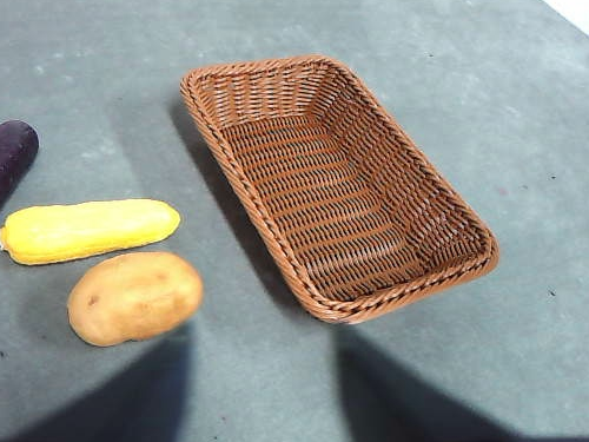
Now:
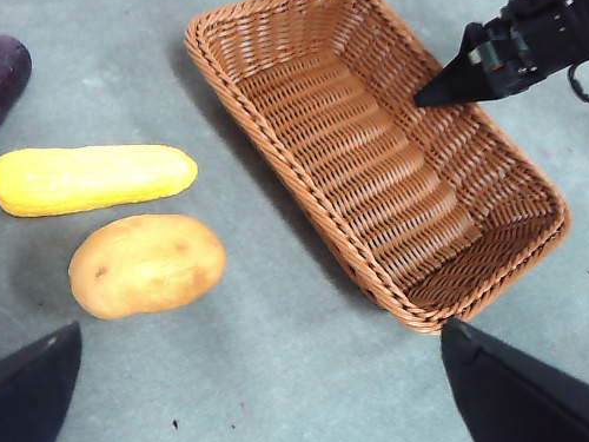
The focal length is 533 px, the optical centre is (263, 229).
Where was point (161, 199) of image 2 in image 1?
[149, 245]
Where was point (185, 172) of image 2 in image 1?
[169, 220]
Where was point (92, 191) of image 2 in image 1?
[87, 239]
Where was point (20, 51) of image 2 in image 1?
[28, 132]
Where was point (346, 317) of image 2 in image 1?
[318, 340]
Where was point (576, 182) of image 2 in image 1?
[533, 213]
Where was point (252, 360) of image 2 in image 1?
[232, 379]
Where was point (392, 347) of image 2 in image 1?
hidden
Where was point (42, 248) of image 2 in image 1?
[46, 290]
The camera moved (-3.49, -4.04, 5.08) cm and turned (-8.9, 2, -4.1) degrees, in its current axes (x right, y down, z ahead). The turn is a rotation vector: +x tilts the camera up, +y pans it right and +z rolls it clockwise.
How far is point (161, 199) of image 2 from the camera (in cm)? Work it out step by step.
Same point in image 1: (149, 245)
Lens distortion: small
Corrected for the turn = (149, 245) rotated by (8.9, -2, 4.1) degrees = (130, 153)
Disparity in y = 153 - 199 = -46 px
Pixels from centre = 153 - 229 = -76 px
Depth = (focal length * move down - pixels from centre * move ahead) / disparity = (533 * (-4.04) - (-76) * 5.08) / (-46) = (-2153.32 - (-386.08)) / (-46) = -1767.24 / (-46) = 38.4 cm
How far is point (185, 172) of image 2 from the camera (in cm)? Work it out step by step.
Same point in image 1: (169, 220)
Lens distortion: small
Corrected for the turn = (169, 220) rotated by (8.9, -2, 4.1) degrees = (152, 128)
Disparity in y = 128 - 172 = -44 px
Pixels from centre = 128 - 229 = -101 px
Depth = (focal length * move down - pixels from centre * move ahead) / disparity = (533 * (-4.04) - (-101) * 5.08) / (-44) = (-2153.32 - (-513.08)) / (-44) = -1640.24 / (-44) = 37.3 cm
